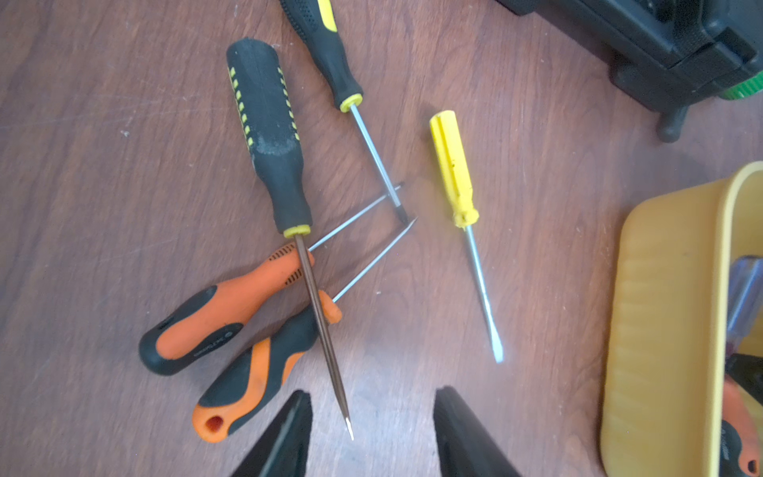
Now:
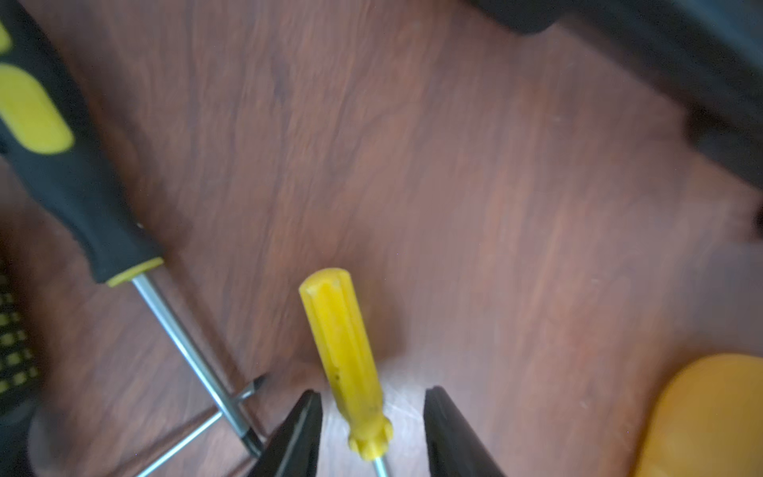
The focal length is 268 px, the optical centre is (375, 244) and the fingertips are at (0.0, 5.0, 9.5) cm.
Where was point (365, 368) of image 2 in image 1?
[464, 168]
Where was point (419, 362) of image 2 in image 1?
[484, 188]
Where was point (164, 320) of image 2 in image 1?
[364, 133]
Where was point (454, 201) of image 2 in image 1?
[495, 97]
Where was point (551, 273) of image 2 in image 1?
[550, 144]
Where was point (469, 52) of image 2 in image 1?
[496, 22]
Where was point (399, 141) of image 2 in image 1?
[466, 62]
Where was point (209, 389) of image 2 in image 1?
[383, 177]
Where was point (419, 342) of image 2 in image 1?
[483, 175]
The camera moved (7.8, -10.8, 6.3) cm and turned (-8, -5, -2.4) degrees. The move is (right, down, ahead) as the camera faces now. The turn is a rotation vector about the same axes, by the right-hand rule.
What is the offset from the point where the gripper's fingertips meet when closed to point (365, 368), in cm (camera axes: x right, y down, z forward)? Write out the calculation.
Same point in image 1: (464, 168)
Lens distortion: small
Without the rotation = (464, 168) rotated by (8, 5, 2.4) degrees = (501, 127)
Disparity in y = 127 - 368 = -241 px
Pixels from centre = 127 - 244 = -117 px
Depth = (focal length · move down - pixels from centre · move ahead) / disparity = (268 · (-10.8) - (-117) · 6.3) / (-241) = (-2894.4 - (-737.1)) / (-241) = -2157.3 / (-241) = 9.0 cm
Right of the camera ≈ -0.3 cm
Down from the camera ≈ 3.9 cm
From the fingertips = (right, down, depth) - fingertips = (-0.3, 3.9, 9.0) - (0.0, 5.0, 9.5) = (-0.3, -1.1, -0.5) cm
Between the fingers? maybe
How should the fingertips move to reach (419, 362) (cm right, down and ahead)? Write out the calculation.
Same point in image 1: (484, 188)
Lens distortion: small
Without the rotation = (484, 188) rotated by (8, 5, 2.4) degrees = (521, 150)
Disparity in y = 150 - 362 = -212 px
Pixels from centre = 150 - 244 = -94 px
Depth = (focal length · move down - pixels from centre · move ahead) / disparity = (268 · (-10.8) - (-94) · 6.3) / (-212) = (-2894.4 - (-592.2)) / (-212) = -2302.2 / (-212) = 10.9 cm
Right of the camera ≈ 1.8 cm
Down from the camera ≈ 4.5 cm
From the fingertips = (right, down, depth) - fingertips = (1.8, 4.5, 10.9) - (0.0, 5.0, 9.5) = (1.8, -0.5, 1.4) cm
Between the fingers? maybe
